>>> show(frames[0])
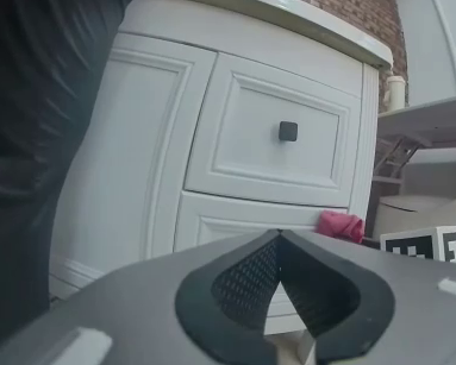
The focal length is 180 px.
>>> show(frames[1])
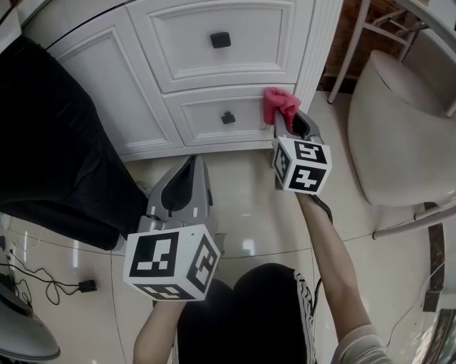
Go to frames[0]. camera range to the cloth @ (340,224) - 10 inches
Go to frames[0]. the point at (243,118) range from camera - 10 inches
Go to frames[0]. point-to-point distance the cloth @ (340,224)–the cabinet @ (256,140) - 7 inches
